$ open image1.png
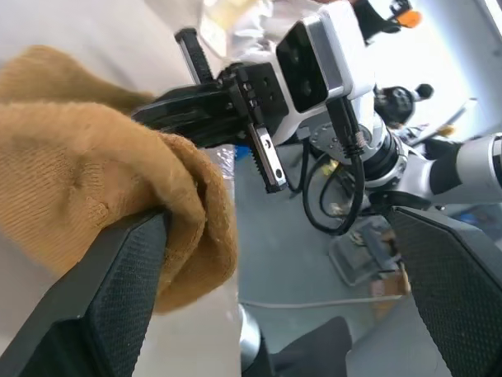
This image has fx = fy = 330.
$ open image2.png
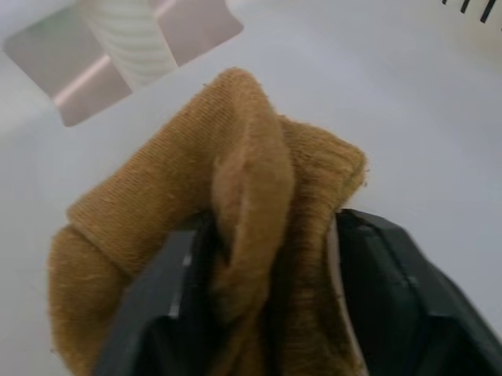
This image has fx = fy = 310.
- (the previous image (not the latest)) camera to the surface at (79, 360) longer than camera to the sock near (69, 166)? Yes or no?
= no
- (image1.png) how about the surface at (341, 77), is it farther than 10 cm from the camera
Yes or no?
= yes
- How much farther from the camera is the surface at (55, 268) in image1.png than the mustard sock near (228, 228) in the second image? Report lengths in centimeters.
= 2.8
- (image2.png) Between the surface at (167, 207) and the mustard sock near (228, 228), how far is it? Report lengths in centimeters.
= 2.6
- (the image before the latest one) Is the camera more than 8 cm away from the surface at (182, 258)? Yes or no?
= yes
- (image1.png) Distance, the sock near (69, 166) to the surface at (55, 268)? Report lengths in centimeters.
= 3.7
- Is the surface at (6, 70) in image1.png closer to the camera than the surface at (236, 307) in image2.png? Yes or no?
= no
